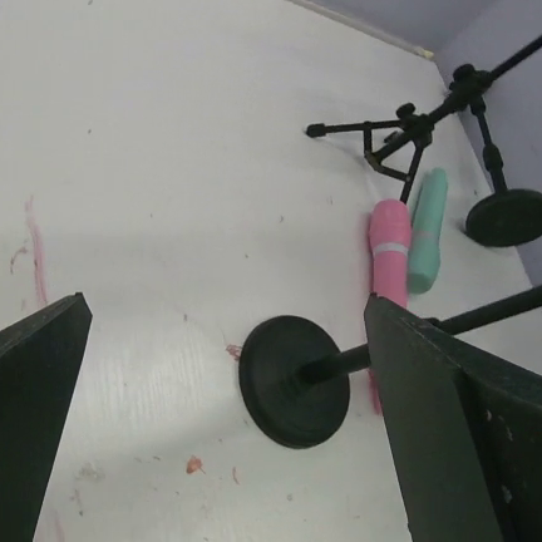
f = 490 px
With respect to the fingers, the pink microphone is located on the right.
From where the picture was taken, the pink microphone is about 53.5 cm away.
